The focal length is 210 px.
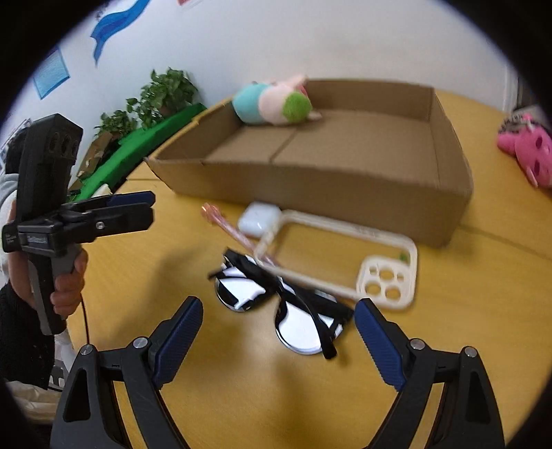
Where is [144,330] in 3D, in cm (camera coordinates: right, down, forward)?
(-15.7, 10.8, 19.9)

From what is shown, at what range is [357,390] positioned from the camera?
12.1 cm

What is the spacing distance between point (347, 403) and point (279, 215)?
0.195 meters

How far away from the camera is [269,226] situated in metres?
0.225

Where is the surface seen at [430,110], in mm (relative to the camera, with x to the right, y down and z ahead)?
(314, -262, 290)

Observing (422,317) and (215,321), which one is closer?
(422,317)

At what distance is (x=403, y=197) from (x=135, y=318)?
0.316m

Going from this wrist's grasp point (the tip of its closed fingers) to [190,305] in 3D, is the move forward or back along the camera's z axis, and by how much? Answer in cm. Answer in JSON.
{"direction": "back", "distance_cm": 3.0}

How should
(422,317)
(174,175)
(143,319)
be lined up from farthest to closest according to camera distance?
(174,175), (143,319), (422,317)

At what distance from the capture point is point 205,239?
264 mm

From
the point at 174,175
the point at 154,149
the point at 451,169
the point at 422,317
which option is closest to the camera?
the point at 422,317

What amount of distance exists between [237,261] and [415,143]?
0.337m

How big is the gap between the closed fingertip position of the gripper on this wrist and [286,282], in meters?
0.051

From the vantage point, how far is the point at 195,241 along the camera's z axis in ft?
0.876

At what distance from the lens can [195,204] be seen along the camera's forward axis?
0.320 meters

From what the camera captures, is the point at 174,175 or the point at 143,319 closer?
the point at 143,319

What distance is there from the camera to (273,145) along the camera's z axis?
36.0 cm

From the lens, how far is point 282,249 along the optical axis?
22.2 cm

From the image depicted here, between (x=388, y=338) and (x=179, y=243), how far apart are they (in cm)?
27.4

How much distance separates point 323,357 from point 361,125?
0.391 meters

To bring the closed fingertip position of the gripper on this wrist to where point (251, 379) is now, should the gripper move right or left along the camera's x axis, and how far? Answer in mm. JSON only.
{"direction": "left", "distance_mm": 22}

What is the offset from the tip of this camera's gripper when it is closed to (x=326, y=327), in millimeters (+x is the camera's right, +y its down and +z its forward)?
(36, 31, 18)

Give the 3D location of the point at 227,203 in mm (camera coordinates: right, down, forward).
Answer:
(-70, -49, 295)

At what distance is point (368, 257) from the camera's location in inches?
7.43

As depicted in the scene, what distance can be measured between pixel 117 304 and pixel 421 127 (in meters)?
0.612

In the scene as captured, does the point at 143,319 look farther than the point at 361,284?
Yes

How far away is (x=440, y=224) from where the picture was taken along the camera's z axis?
14.4cm
